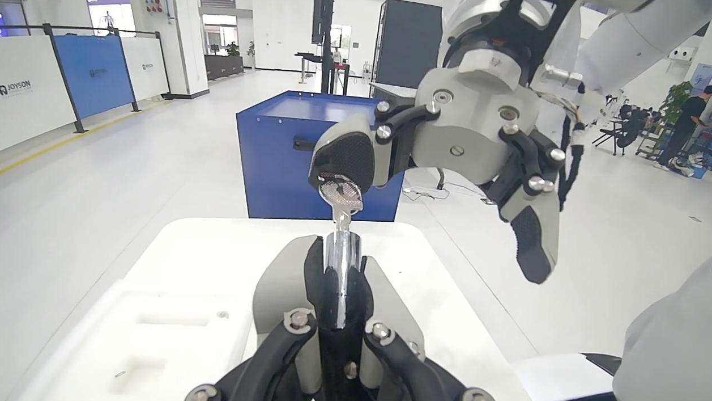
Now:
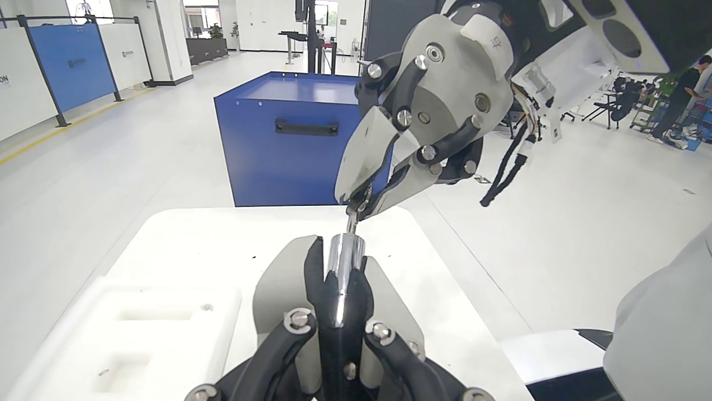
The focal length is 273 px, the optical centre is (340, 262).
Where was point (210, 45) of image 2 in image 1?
[227, 62]
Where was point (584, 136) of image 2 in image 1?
[590, 162]
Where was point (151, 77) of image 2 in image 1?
[169, 90]
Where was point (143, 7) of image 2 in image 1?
[164, 23]
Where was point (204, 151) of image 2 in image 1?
[216, 162]
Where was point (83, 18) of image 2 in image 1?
[105, 30]
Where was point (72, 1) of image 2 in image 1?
[95, 14]
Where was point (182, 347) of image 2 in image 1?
[198, 353]
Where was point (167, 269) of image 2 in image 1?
[182, 276]
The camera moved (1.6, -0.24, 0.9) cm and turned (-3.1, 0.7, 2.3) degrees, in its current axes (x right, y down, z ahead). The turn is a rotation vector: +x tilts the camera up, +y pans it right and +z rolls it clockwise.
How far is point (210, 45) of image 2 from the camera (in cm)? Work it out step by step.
In image 1: (227, 62)
Lens distortion: too large to triangulate
Depth by eye ≈ 570.5 cm
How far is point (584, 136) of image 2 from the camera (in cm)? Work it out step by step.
In image 1: (590, 162)
Lens distortion: too large to triangulate
Depth by eye ≈ 407.3 cm
